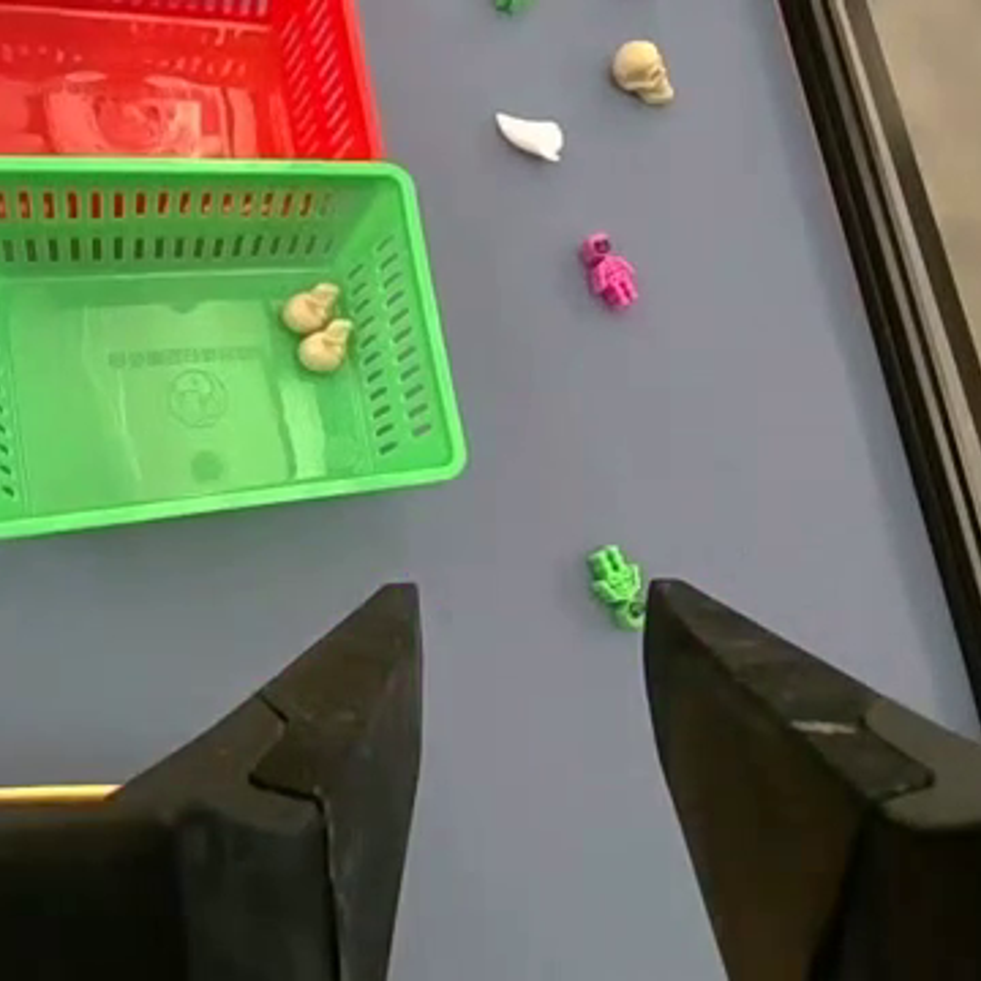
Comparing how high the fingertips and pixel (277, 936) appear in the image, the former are higher.
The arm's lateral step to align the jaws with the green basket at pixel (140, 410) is 12.0 centimetres left.
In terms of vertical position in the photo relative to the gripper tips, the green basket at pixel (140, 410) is further up.
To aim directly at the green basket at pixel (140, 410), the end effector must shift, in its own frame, down.
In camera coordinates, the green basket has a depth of 31.4 centimetres.
